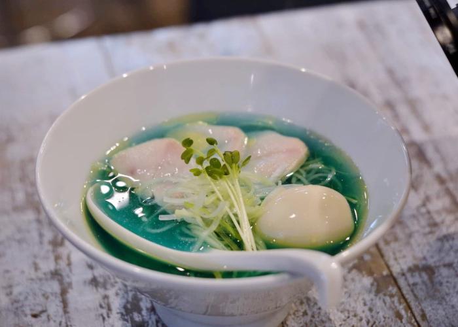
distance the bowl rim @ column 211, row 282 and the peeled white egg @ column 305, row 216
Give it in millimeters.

Estimated: 88mm.

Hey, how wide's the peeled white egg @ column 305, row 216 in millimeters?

Around 35mm, I'd say.

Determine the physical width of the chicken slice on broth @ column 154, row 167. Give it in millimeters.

Something like 41mm.

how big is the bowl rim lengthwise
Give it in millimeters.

Approximately 186mm.

